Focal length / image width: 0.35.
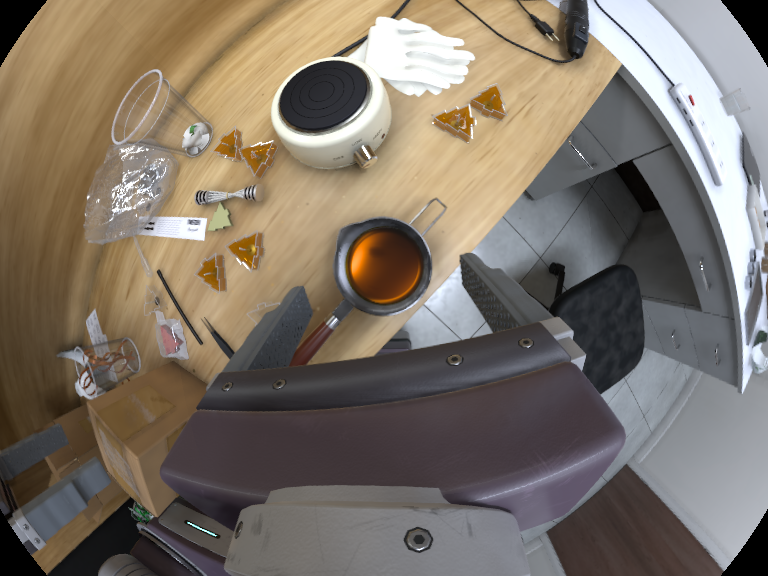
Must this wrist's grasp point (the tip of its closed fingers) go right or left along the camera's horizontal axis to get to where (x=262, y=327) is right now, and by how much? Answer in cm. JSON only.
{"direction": "left", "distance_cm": 6.5}

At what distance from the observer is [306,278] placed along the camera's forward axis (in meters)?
0.273

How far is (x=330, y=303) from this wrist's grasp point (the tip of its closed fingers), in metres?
0.105

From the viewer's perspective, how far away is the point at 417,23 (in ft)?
0.725

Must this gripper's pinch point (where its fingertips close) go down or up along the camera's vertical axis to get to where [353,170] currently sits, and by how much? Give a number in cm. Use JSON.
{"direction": "up", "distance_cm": 12.0}

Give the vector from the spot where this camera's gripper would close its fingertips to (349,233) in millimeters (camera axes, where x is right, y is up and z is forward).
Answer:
(-29, 46, 42)

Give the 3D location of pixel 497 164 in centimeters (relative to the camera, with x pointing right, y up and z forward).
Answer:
(12.2, 13.2, 24.7)

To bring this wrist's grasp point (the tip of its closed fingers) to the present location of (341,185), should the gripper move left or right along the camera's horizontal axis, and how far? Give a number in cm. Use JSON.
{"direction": "left", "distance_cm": 4.3}

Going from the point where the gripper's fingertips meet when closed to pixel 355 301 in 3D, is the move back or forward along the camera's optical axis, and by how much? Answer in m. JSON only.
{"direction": "forward", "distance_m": 0.046}

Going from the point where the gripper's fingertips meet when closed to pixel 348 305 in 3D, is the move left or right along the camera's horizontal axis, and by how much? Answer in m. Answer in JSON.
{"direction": "left", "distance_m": 0.030}

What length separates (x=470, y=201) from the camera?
25.4 centimetres

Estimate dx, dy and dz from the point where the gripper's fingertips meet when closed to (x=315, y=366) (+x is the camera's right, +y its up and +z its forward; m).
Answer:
(-0.020, -0.026, -0.109)

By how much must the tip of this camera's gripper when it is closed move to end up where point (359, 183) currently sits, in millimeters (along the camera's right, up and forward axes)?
(-24, 106, 74)

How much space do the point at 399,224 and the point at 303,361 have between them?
150 mm

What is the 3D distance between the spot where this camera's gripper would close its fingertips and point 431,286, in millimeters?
93

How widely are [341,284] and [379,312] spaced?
41 millimetres

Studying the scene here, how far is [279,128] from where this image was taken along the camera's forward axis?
20.3 cm

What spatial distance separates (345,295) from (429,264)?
0.076 meters

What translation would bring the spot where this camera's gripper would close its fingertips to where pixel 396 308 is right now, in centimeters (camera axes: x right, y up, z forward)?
(1.2, -2.0, 4.6)

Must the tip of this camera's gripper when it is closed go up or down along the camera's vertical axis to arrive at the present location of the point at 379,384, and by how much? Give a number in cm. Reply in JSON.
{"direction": "down", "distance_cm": 2.6}
